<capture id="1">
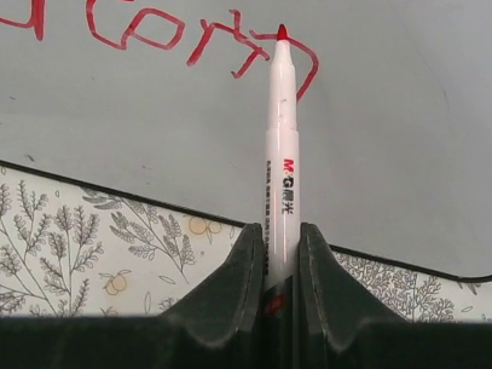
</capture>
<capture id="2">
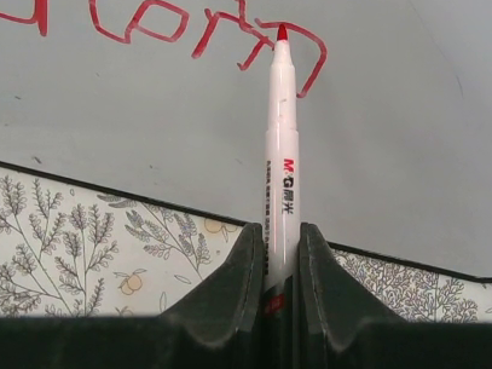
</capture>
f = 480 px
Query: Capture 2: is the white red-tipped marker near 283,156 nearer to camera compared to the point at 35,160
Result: yep
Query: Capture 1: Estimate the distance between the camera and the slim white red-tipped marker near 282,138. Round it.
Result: ~5 inches
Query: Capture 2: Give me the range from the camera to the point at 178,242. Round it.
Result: ~12 inches
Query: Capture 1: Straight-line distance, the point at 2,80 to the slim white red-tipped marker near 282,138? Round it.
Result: ~10 inches
